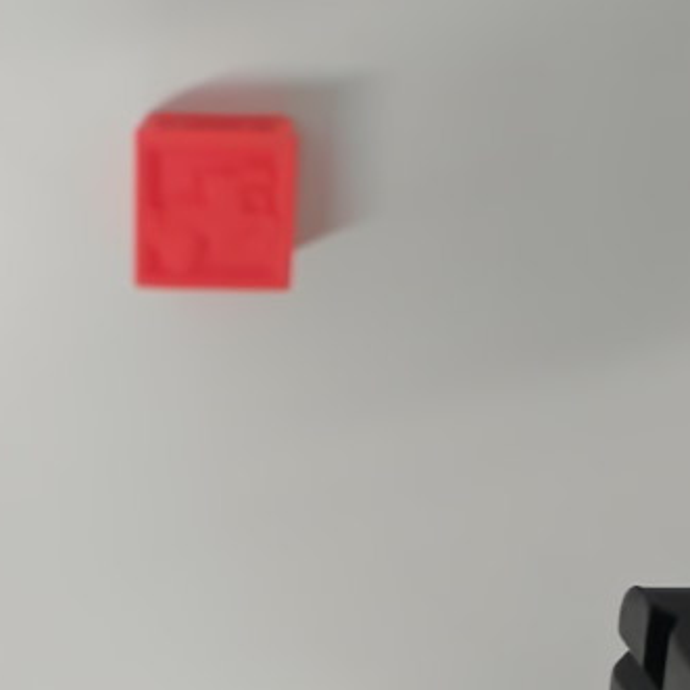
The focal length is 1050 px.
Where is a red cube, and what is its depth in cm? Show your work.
Pixel: (215, 211)
Edges: (139, 199), (295, 203)
Span in pixels = sqrt((295 - 139)^2 + (203 - 199)^2) = 156 px
Actual span ≈ 5.3 cm
Distance = focal length * actual span / span in pixels = 1050 * 5.3 / 156 = 35.7 cm
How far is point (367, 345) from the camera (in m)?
0.421
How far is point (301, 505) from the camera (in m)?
0.441
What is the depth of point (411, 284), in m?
0.414
